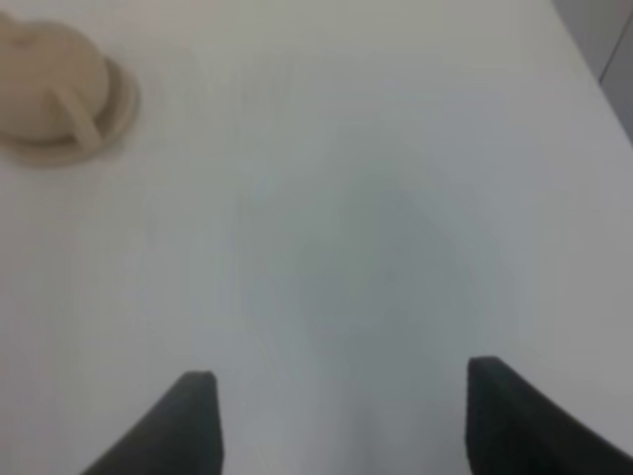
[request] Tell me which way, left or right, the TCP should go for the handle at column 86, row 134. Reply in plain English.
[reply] To center on the handle at column 86, row 134, the arm must translate left.
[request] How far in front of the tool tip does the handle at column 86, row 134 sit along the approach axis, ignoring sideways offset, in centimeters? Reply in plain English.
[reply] Along where the gripper points, the separation between its tips and the handle at column 86, row 134 is 32.1 cm.
